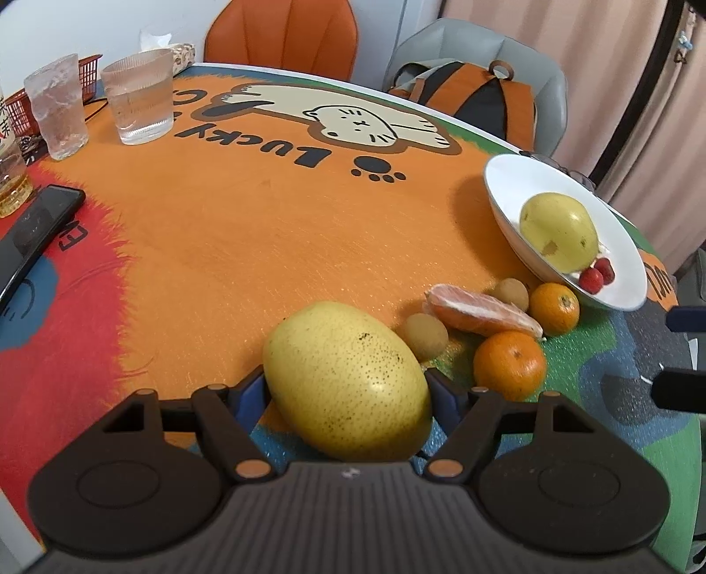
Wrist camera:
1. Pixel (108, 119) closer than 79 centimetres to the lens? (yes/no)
Yes.
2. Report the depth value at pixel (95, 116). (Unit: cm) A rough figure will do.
34 centimetres.
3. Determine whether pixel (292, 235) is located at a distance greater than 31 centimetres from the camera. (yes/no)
No.
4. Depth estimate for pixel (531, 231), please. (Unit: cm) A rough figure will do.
23 centimetres.
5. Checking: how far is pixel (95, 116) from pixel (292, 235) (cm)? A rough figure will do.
43 centimetres.
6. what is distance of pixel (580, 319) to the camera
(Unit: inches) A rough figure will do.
9 inches.
